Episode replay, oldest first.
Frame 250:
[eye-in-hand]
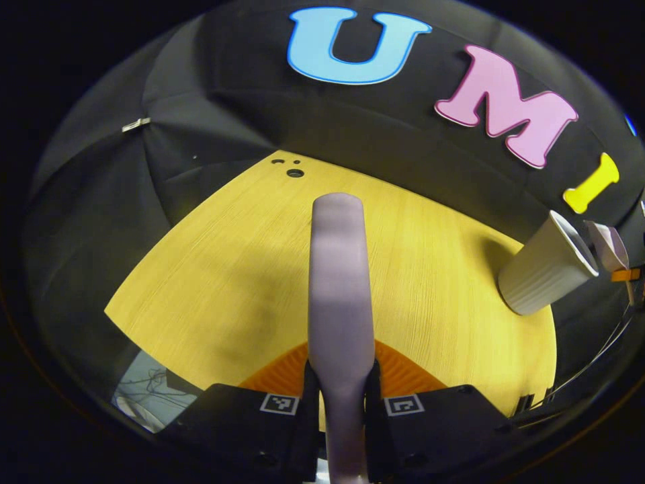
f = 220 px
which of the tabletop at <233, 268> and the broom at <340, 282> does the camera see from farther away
tabletop
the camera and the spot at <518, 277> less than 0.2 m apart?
No
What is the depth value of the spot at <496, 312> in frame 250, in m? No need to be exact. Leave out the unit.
0.36
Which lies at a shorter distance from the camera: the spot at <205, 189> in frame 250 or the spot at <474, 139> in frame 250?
spot at <474, 139> in frame 250
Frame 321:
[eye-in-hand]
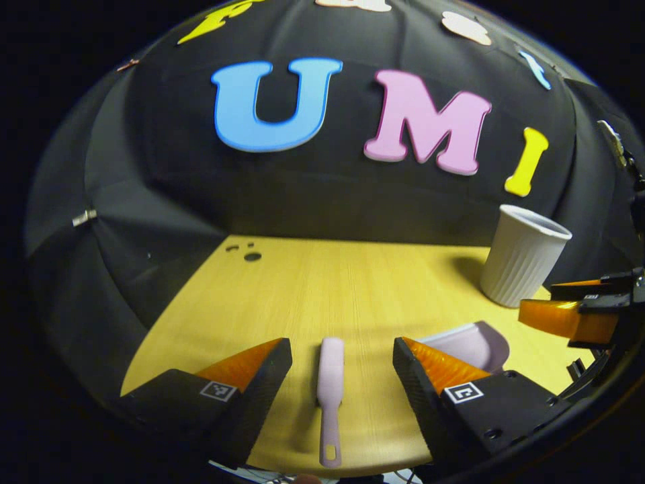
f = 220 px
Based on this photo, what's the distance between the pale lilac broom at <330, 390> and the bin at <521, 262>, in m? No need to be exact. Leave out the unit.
0.48
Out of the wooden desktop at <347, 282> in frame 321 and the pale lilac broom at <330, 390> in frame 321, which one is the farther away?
wooden desktop
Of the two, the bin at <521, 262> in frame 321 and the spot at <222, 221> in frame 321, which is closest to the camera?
bin at <521, 262> in frame 321
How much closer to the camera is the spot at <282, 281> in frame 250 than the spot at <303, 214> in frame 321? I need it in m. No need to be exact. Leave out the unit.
0.27
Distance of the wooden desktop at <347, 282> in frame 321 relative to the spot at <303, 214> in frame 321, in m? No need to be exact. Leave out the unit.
0.27
